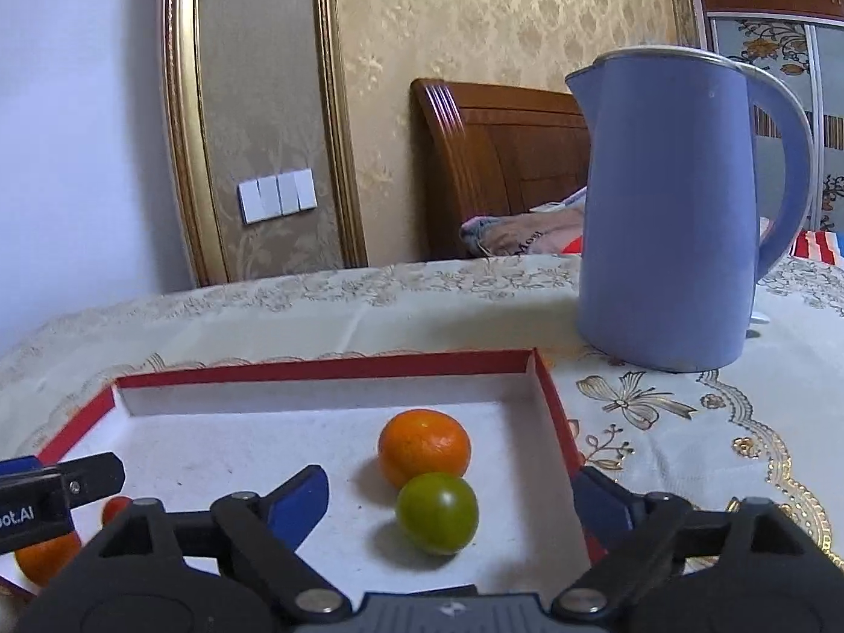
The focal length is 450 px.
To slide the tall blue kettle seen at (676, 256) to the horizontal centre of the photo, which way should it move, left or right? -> Left.
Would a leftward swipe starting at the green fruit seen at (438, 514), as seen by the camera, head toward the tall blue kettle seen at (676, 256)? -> No.
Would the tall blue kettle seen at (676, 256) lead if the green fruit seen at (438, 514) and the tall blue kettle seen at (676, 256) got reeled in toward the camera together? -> No.
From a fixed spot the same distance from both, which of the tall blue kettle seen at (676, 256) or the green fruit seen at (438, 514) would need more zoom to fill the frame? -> The green fruit.
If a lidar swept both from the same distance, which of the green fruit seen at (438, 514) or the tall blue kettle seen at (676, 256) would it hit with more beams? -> The tall blue kettle.
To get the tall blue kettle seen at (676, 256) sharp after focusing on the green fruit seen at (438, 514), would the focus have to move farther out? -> Yes.
